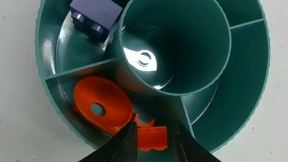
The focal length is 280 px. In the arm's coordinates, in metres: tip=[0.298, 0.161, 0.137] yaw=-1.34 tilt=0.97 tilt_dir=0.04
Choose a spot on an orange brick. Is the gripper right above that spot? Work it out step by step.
Orange brick: at (152, 138)
Spot straight below the gripper: (155, 127)
Gap right in the image ≈ -0.003 m
Gap up in the image ≈ -0.007 m
Image right, in the arm's axes = (cos(yaw), sin(yaw)) = (cos(-1.34), sin(-1.34)) = (0.229, -0.973)
Image up, in the arm's axes = (-sin(yaw), cos(yaw)) = (0.973, 0.229)
Move = gap right × image right + gap up × image up = -0.003 × (0.229, -0.973) + (-0.007) × (0.973, 0.229) = (-0.007, 0.001) m
Target = tip + move = (0.298, 0.161) + (-0.007, 0.001) = (0.291, 0.162) m
Distance to move = √((-0.007)² + 0.001²) = 0.007 m
Lined up (within 0.02 m)? 0.007 < 0.02, so yes
